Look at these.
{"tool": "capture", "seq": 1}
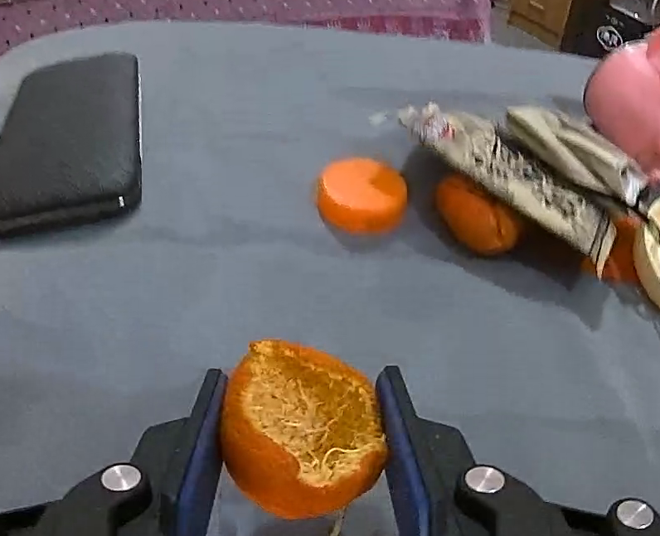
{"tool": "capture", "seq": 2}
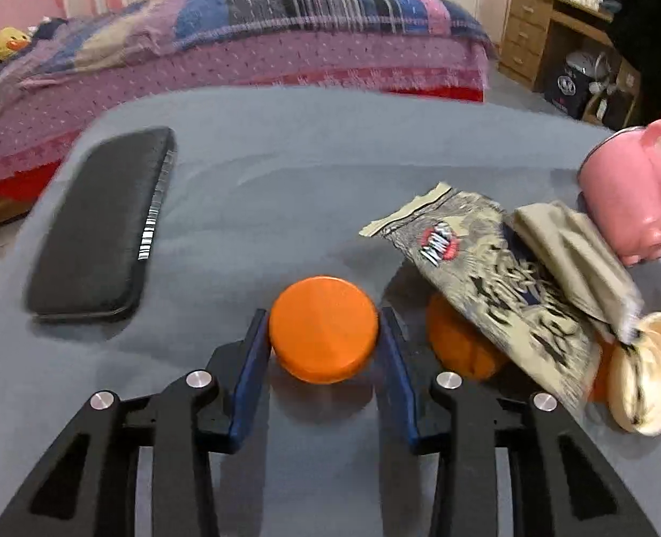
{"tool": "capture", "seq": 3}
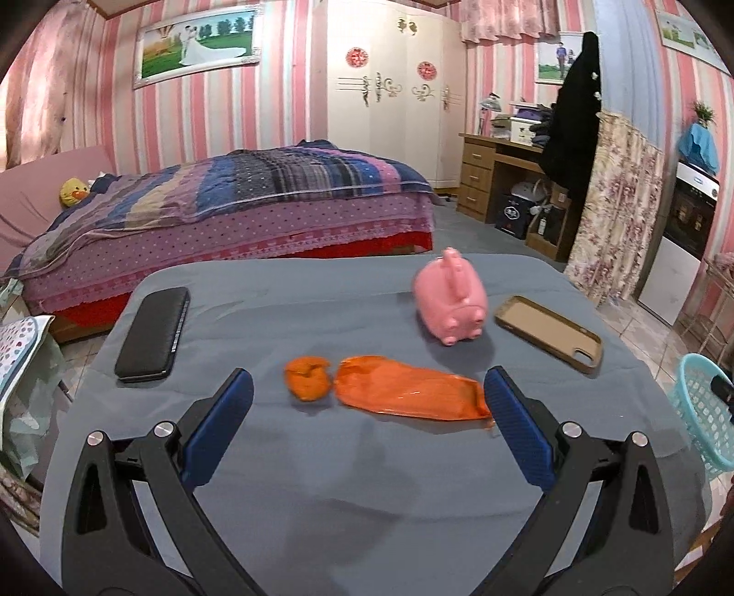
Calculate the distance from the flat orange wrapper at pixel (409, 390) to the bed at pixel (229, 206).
Close to 95.3 cm.
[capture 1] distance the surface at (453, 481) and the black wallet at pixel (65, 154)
I'd say 22.4 cm.
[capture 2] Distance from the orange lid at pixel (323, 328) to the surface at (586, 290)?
approx 11.7 cm
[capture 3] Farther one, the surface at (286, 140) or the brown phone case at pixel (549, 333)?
Looks like the surface at (286, 140).
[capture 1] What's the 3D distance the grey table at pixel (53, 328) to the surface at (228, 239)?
About 8.0 cm, straight-line.
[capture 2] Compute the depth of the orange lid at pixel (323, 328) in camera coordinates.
Roughly 11.2 cm.
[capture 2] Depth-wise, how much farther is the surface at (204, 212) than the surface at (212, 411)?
Approximately 11.0 cm.
